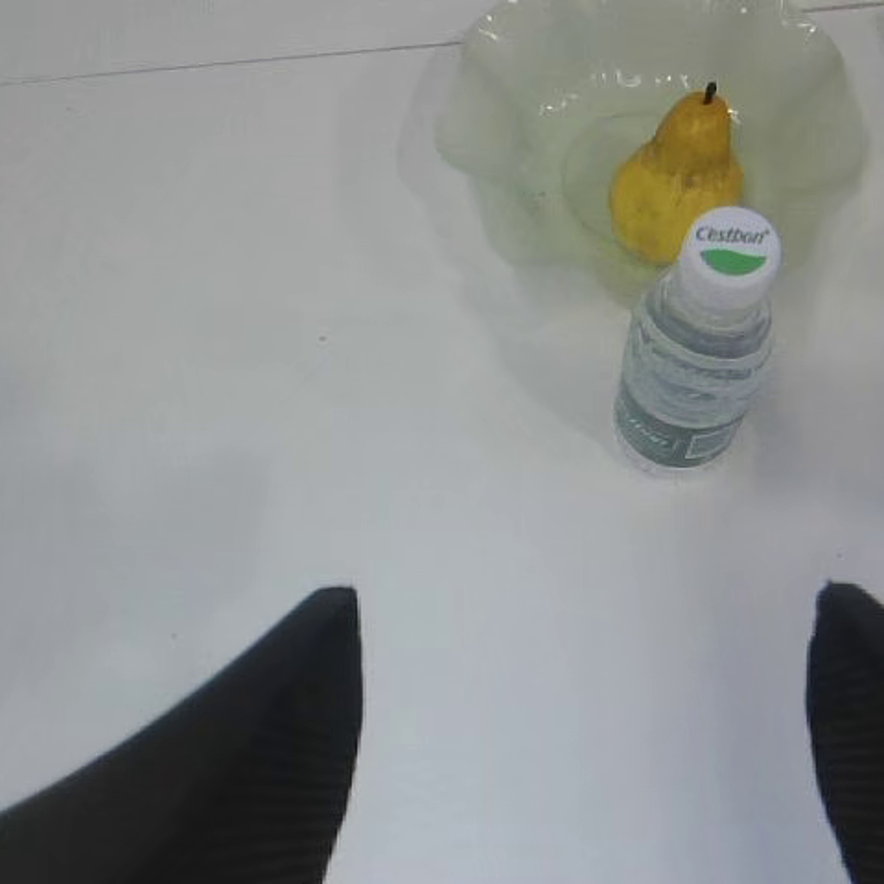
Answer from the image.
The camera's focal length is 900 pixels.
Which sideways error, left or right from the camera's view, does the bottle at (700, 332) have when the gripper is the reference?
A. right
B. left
A.
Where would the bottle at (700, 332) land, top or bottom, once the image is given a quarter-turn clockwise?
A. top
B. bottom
B.
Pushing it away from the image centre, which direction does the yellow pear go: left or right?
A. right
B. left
A.
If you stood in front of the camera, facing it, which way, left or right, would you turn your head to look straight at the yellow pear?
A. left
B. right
A.
